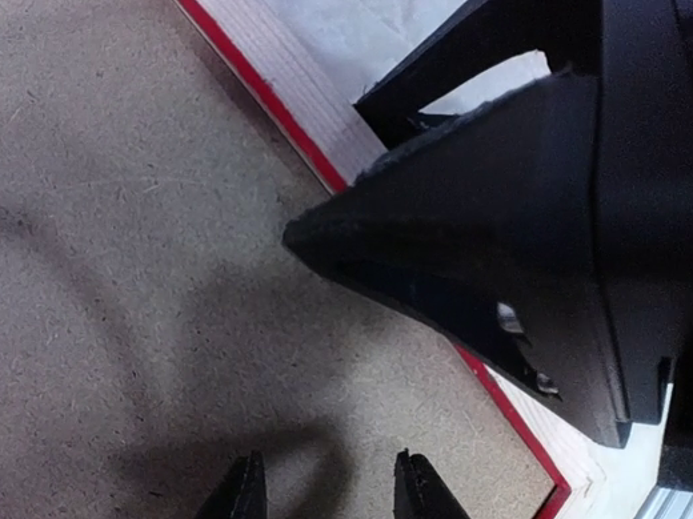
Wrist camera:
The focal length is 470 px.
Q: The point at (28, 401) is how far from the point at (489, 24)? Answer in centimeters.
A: Approximately 12.1 centimeters.
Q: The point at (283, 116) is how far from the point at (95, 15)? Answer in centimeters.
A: Approximately 5.7 centimeters.
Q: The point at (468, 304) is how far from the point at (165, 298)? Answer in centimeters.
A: Approximately 6.3 centimeters.
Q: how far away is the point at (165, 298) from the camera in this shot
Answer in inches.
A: Approximately 3.8 inches.
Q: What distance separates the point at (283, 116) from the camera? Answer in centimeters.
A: Approximately 10.8 centimeters.
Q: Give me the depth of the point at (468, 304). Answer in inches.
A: Approximately 3.5 inches.
